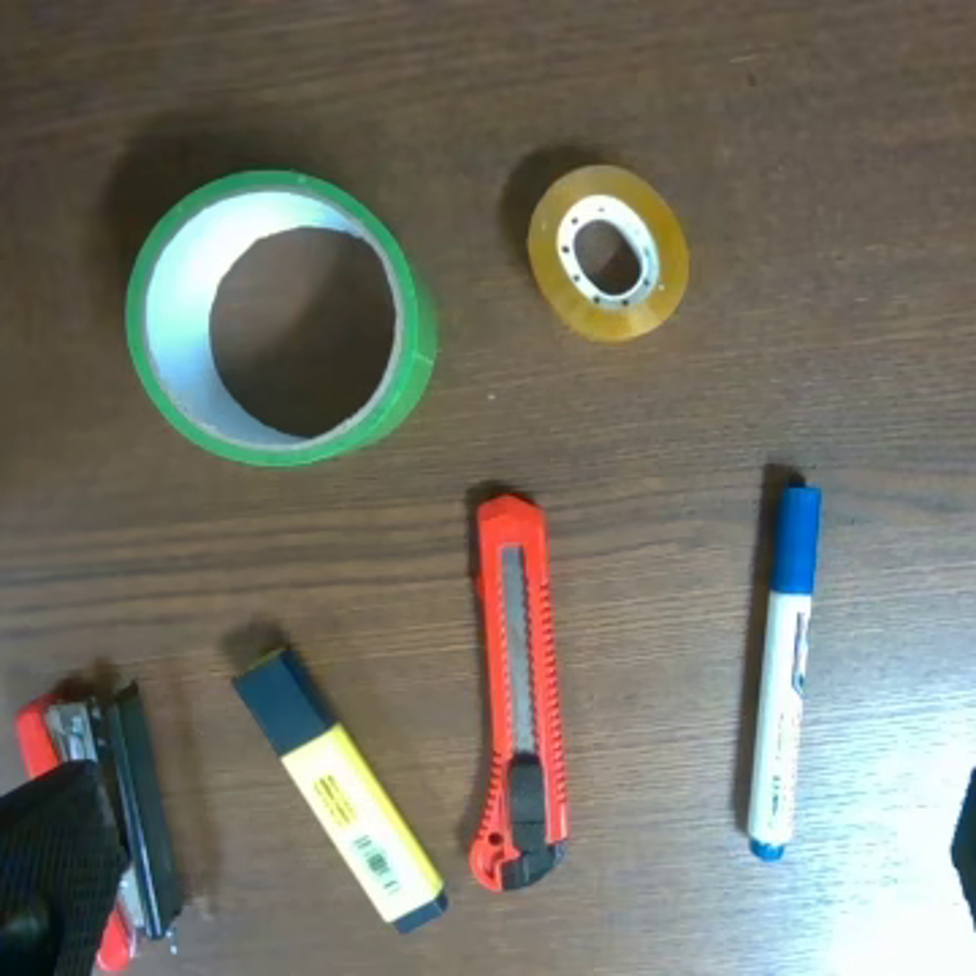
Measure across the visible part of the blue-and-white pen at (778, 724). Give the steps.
Physical size ≈ 13.9 cm
Opposite edges: (767, 860), (800, 485)
Size in pixels = √((800 - 767)² + (860 - 485)²) = 376 px
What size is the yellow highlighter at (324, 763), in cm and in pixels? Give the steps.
Physical size ≈ 11.5 cm
Opposite edges: (258, 662), (425, 919)
Size in pixels = √((425 - 258)² + (919 - 662)²) = 306 px
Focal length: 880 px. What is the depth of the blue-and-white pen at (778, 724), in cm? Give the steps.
Distance = focal length · physical size / size in pixels = 880 · 13.9 / 376 = 32.5 cm
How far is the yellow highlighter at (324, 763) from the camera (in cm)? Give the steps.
Distance = focal length · physical size / size in pixels = 880 · 11.5 / 306 = 33.1 cm
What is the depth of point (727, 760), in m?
0.33
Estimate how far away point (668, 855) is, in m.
0.34
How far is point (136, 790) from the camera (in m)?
0.32
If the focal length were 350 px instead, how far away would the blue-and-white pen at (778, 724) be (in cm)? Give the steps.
Distance = focal length · physical size / size in pixels = 350 · 13.9 / 376 = 12.9 cm
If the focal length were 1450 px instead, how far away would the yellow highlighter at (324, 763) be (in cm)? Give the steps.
Distance = focal length · physical size / size in pixels = 1450 · 11.5 / 306 = 54.5 cm
